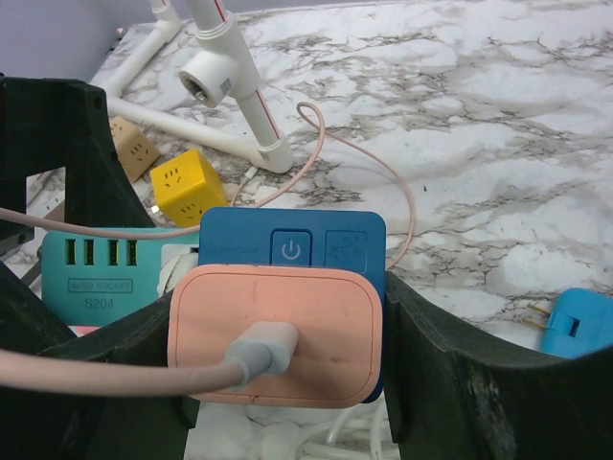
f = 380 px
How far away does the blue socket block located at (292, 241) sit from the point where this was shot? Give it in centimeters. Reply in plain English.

From the lens, the blue socket block located at (292, 241) is about 11.7 centimeters away.

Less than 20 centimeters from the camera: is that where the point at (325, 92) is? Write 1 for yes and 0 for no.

0

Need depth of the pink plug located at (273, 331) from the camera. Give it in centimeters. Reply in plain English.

The pink plug located at (273, 331) is at a depth of 8.7 centimeters.

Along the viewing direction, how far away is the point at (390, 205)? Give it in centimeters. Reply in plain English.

Along the camera's viewing axis, the point at (390, 205) is 38.1 centimeters out.

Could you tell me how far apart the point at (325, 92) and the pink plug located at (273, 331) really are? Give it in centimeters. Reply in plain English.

The real-world distance between the point at (325, 92) and the pink plug located at (273, 331) is approximately 44.8 centimeters.

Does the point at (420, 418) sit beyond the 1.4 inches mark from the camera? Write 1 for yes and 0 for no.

1

